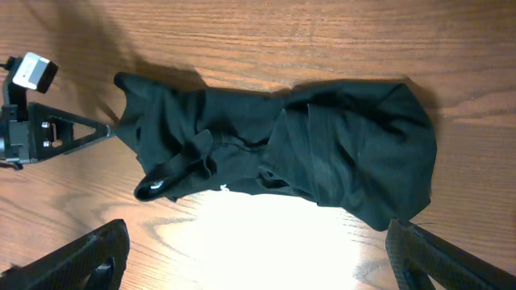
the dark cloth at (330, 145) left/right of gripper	Right
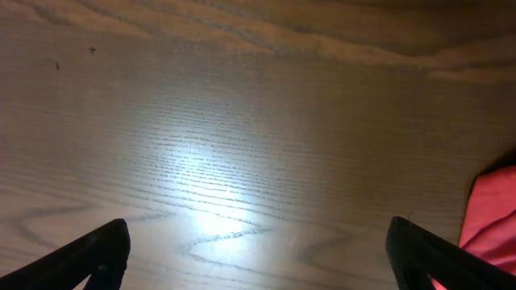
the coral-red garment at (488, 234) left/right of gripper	Right
